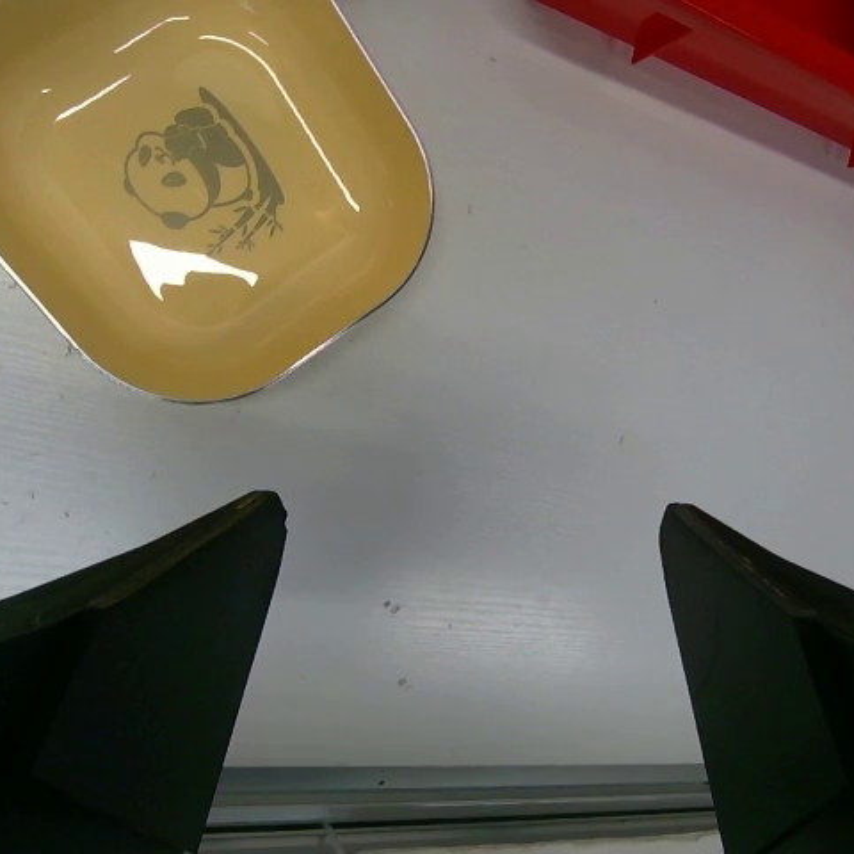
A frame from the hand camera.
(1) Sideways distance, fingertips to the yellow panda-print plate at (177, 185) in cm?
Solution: 11.6 centimeters to the left
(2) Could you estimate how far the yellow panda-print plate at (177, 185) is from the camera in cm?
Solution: 26.2 centimeters
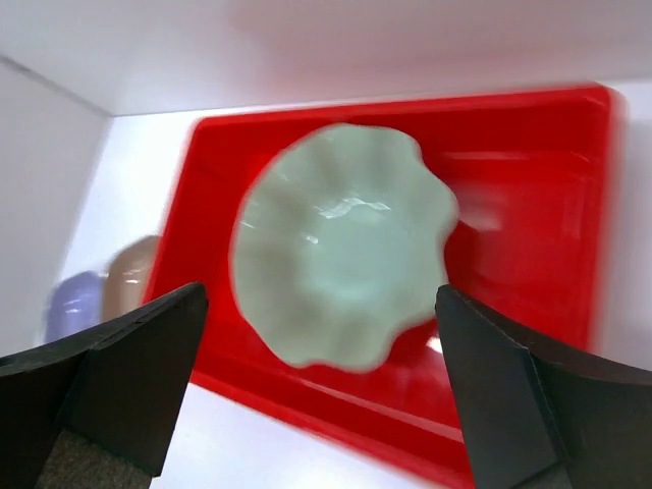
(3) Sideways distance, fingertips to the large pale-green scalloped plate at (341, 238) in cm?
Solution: 1.1 centimeters to the right
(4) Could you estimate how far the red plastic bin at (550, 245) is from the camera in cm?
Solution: 32.9 centimeters
